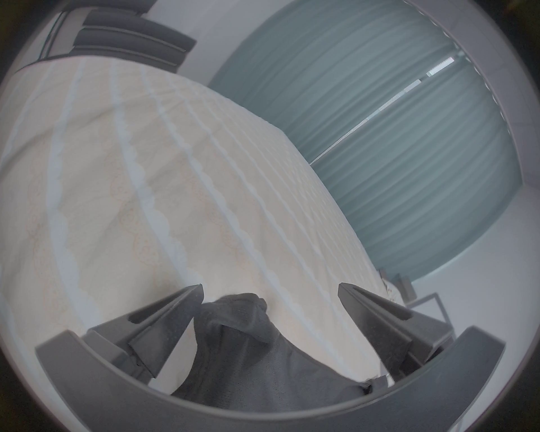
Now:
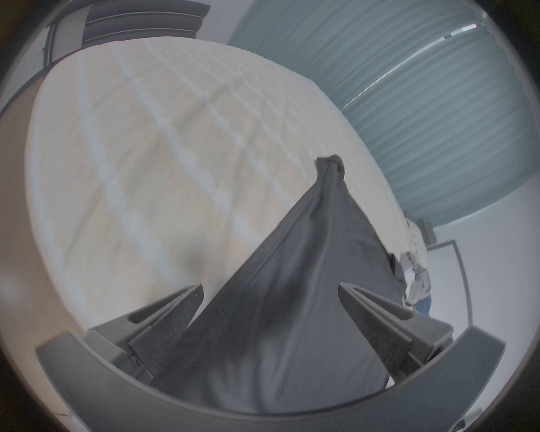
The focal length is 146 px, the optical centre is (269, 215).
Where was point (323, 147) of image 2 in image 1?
[248, 248]
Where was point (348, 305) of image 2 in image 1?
on the gripper
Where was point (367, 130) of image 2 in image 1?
[338, 185]
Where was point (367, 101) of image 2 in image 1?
[338, 154]
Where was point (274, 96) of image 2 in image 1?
[164, 137]
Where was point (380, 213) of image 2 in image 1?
hidden
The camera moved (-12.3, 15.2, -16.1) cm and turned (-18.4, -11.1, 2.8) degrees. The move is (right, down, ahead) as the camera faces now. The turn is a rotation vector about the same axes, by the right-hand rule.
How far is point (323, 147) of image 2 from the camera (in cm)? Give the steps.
Same point in image 1: (248, 248)
Lens distortion: too large to triangulate
Estimated depth ≈ 32.8 cm
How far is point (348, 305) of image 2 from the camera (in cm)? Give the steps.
Same point in image 1: it moves with the camera, so can't triangulate
Estimated depth ≈ 7.3 cm
